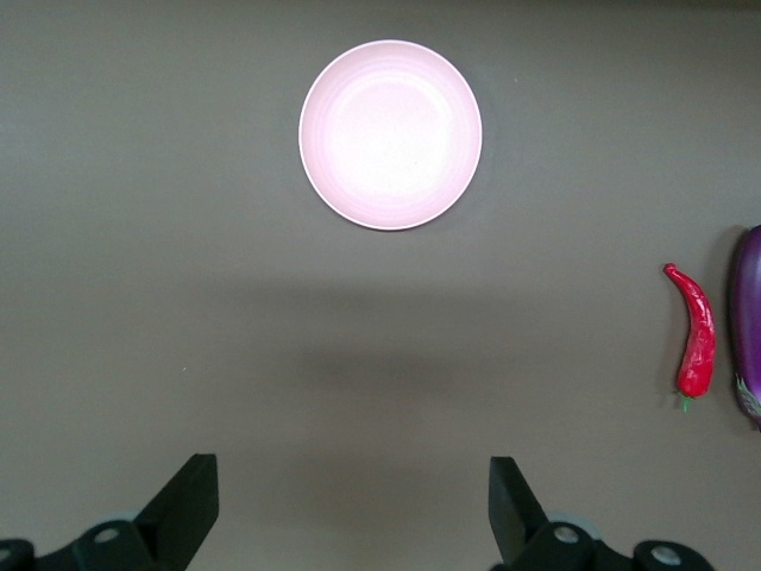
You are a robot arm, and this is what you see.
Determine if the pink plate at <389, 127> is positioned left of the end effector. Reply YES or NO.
NO
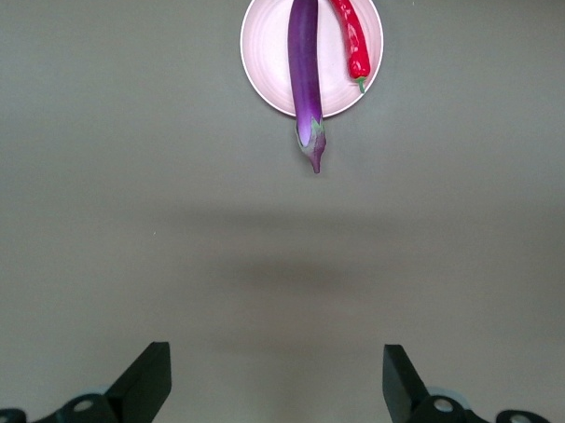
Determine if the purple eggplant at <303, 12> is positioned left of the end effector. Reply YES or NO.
NO
